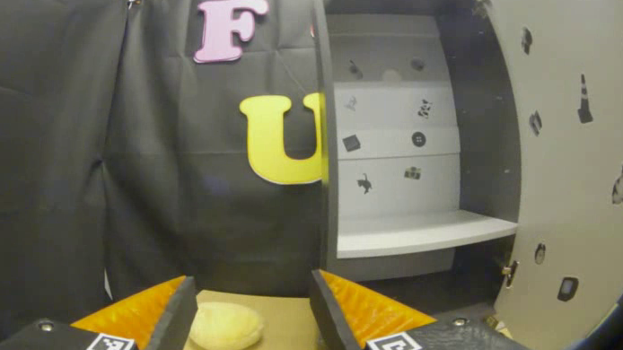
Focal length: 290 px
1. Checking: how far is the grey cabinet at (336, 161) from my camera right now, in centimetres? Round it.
roughly 45 centimetres
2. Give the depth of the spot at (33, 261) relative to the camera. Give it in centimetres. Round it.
roughly 51 centimetres
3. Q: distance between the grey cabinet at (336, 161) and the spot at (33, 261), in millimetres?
roughly 893 millimetres
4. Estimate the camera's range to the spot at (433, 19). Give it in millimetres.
roughly 726 millimetres
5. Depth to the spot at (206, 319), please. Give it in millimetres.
roughly 564 millimetres
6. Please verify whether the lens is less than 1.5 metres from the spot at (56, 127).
yes
